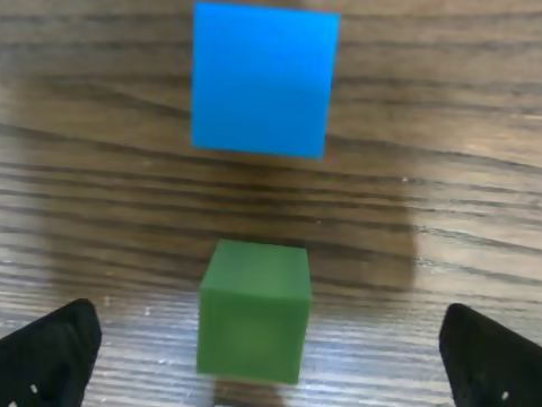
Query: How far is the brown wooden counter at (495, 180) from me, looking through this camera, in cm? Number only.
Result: 10.2
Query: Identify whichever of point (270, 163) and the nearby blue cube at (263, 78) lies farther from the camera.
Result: point (270, 163)
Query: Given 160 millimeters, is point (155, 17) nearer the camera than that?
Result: Yes
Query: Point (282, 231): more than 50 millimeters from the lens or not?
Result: Yes
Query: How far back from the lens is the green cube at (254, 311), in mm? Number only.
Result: 88
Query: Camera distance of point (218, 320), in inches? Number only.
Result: 3.5
